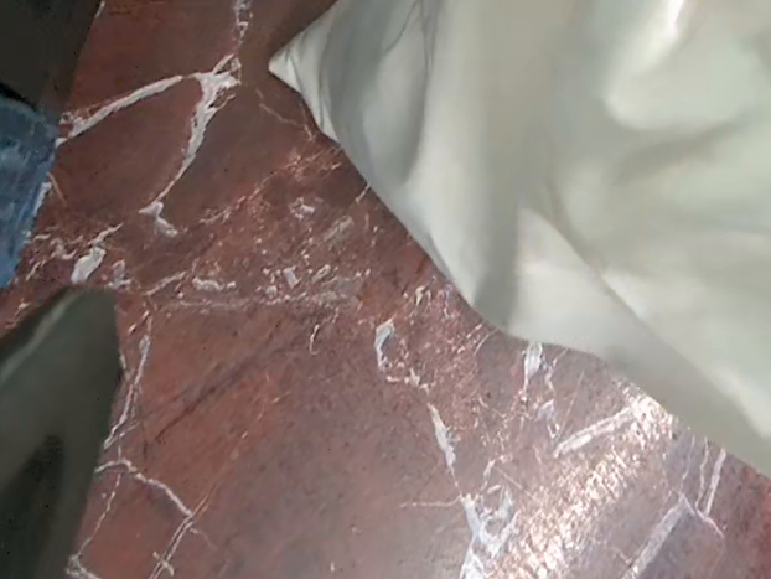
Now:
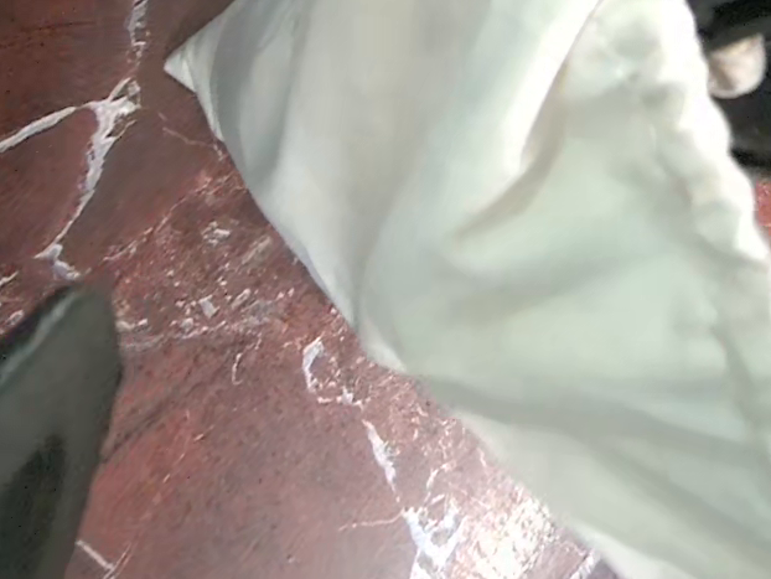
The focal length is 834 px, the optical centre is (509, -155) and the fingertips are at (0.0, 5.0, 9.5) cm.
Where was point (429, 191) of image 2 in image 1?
[596, 62]
